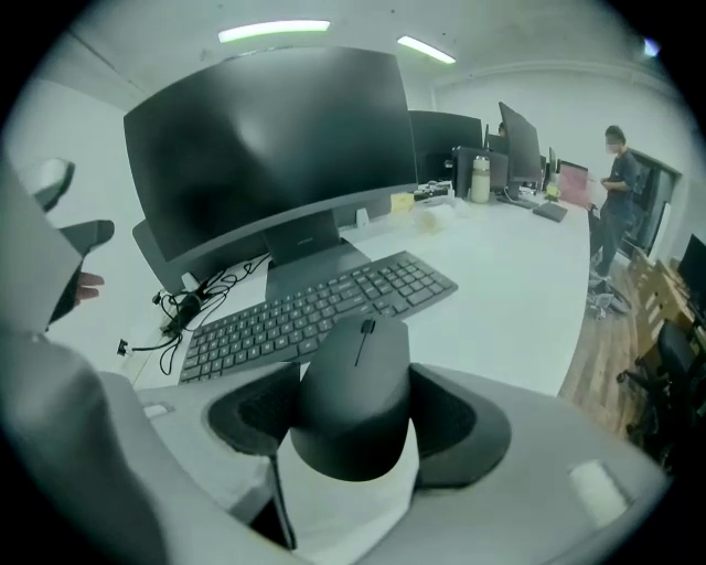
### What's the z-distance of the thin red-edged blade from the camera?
I can't answer that: there isn't a thin red-edged blade in the photo.

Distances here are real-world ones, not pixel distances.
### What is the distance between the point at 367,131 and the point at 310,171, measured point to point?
13.4 centimeters

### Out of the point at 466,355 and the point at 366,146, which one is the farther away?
the point at 366,146

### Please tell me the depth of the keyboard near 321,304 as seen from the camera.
23.0 centimeters

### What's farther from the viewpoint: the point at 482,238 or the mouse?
the point at 482,238

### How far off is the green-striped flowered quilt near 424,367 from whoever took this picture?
This photo doesn't show any green-striped flowered quilt.

